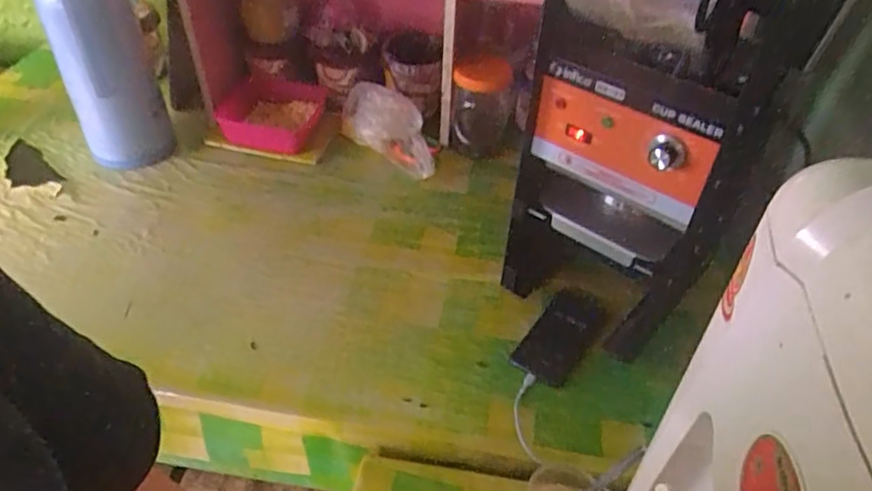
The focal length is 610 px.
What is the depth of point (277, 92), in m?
1.09
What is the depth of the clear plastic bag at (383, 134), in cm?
106.4
